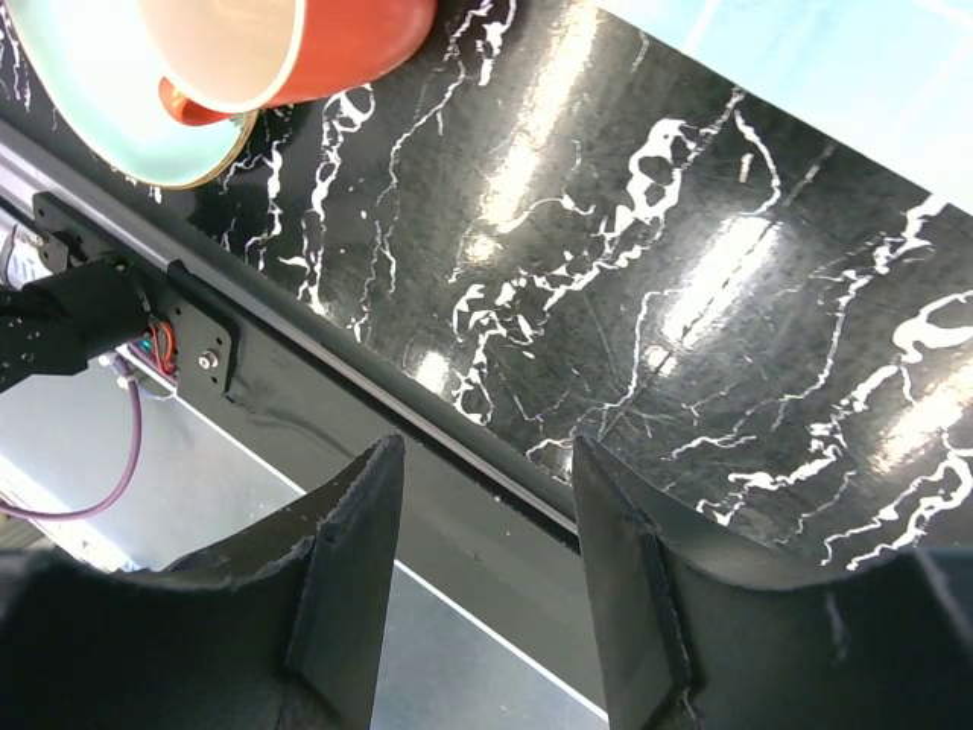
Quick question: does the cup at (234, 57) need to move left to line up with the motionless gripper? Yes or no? no
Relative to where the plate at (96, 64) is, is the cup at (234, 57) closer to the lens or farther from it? closer
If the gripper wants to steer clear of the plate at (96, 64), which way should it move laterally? right
